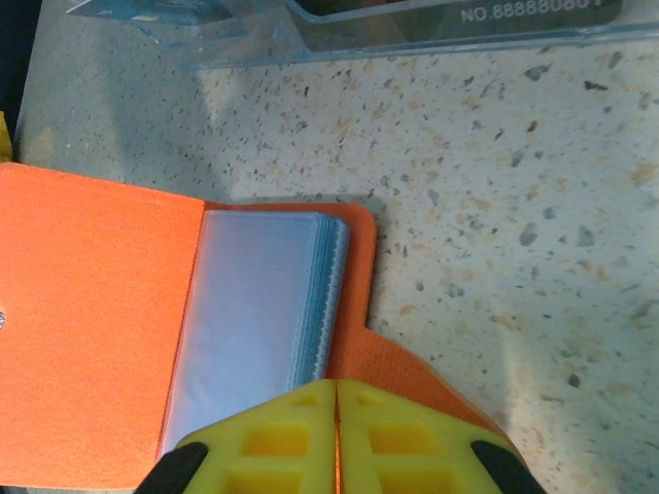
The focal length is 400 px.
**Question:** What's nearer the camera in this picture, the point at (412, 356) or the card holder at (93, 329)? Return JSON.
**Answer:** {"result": "point at (412, 356)"}

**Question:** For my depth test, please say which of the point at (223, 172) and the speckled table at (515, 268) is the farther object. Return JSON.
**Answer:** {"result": "point at (223, 172)"}

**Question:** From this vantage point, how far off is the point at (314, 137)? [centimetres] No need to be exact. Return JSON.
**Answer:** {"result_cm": 13}

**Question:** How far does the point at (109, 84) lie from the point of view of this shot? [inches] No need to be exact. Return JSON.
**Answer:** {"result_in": 11}

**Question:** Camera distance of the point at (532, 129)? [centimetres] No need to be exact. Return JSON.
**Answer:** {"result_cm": 8}

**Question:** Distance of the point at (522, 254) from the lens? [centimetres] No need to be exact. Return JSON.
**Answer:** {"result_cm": 8}

